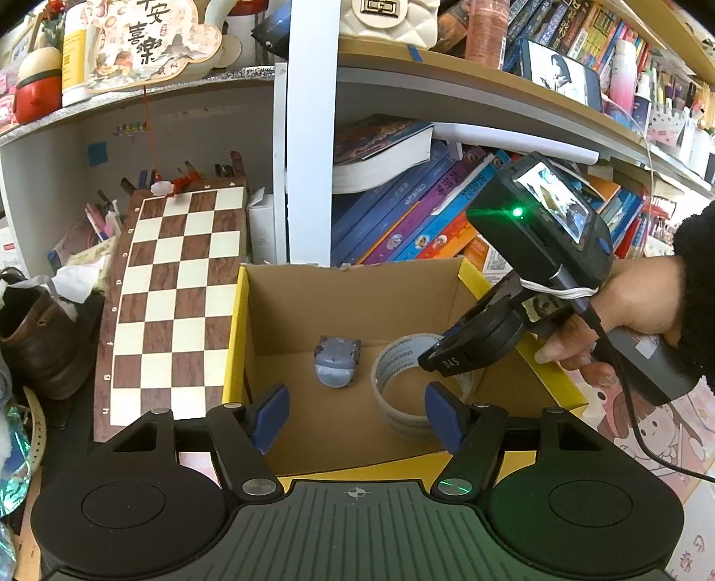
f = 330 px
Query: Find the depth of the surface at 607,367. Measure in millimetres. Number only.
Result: 154
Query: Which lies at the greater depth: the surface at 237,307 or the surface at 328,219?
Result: surface at 328,219
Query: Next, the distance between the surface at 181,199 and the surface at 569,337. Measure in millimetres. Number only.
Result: 379
